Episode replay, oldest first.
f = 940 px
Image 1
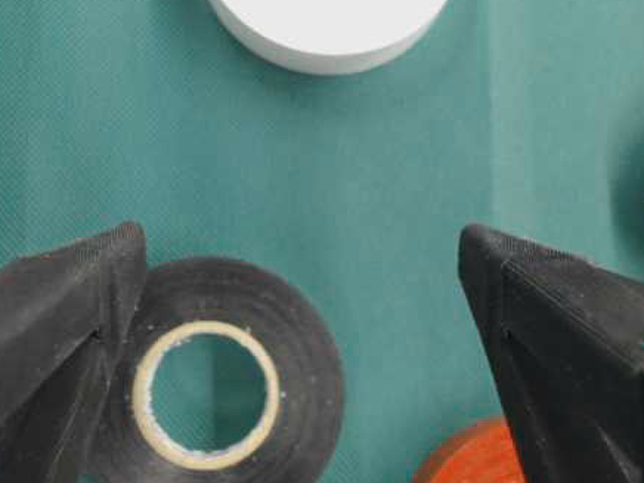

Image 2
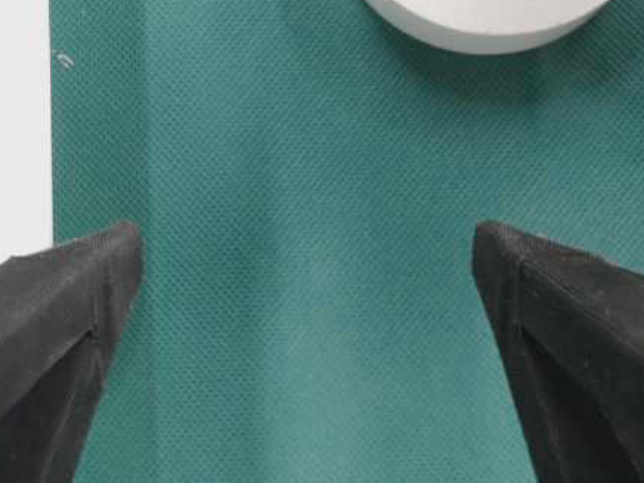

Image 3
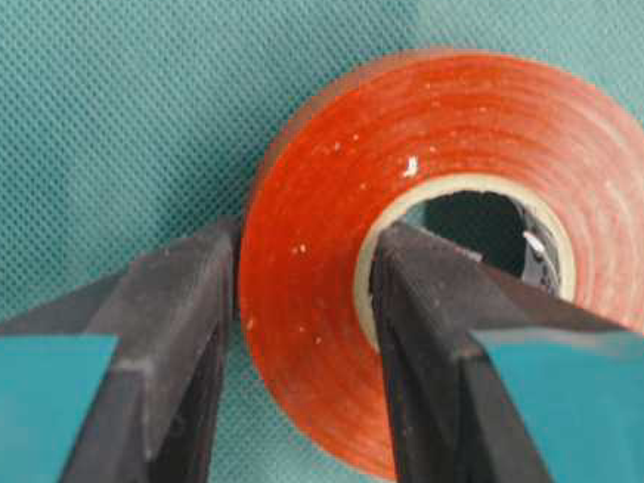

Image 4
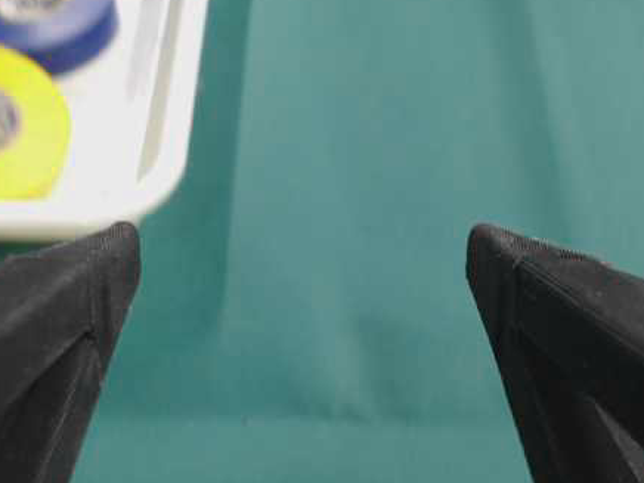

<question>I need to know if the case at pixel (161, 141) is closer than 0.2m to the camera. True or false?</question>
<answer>False.</answer>
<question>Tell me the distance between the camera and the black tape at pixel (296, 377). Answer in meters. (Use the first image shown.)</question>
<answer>0.240</answer>
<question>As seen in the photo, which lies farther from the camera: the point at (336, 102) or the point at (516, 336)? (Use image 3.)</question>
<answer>point at (336, 102)</answer>
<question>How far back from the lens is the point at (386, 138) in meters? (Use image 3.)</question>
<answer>0.140</answer>
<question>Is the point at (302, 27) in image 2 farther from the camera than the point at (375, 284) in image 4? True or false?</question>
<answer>False.</answer>
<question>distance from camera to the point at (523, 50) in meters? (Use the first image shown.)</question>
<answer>0.277</answer>
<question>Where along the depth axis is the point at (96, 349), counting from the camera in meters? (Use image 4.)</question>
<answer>0.144</answer>
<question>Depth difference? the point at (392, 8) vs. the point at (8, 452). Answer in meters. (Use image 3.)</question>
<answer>0.089</answer>
